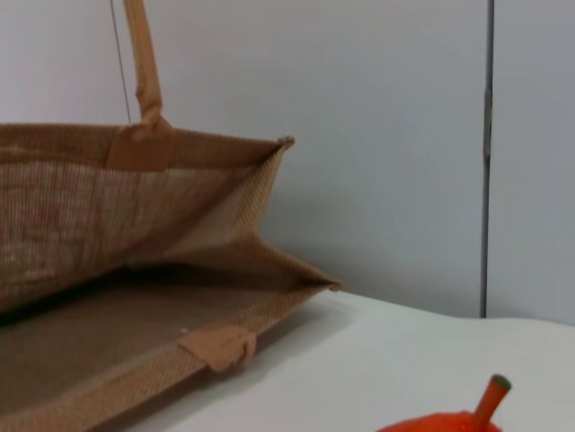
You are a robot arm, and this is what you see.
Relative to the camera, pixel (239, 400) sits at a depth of 314 mm.
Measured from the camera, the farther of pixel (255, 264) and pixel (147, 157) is pixel (255, 264).
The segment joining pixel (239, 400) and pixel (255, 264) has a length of 111 mm.
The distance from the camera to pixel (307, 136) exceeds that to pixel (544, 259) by 81 mm.
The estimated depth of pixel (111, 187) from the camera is 357 mm.
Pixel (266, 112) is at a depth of 492 mm.
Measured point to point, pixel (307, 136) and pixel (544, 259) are 210 mm apart.
